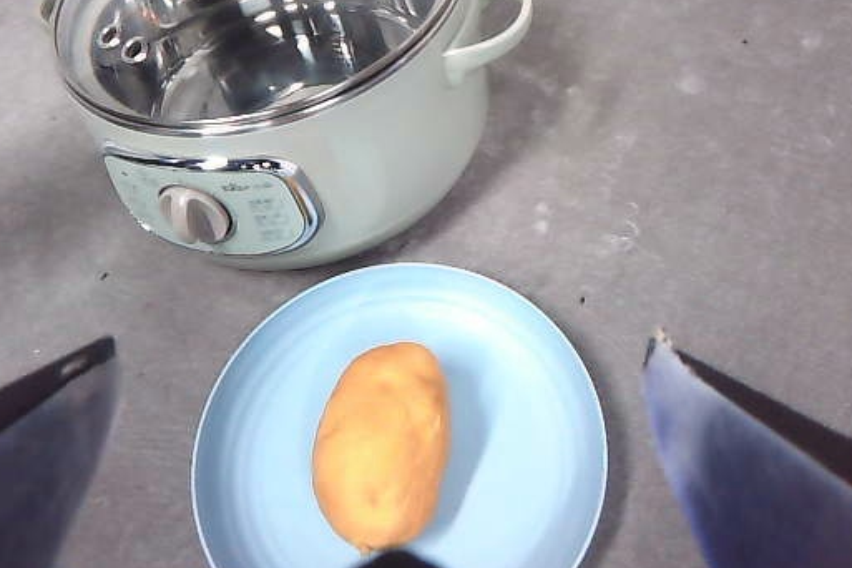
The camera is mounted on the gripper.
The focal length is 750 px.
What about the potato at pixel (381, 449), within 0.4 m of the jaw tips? yes
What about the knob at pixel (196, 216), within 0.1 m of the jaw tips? no
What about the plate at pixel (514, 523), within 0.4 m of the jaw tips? yes
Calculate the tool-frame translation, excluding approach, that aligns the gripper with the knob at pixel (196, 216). left: 0.097 m; down: 0.069 m
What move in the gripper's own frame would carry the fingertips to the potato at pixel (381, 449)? left: 0.001 m; down: 0.141 m; forward: 0.151 m
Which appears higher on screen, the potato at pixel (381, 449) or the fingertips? the fingertips
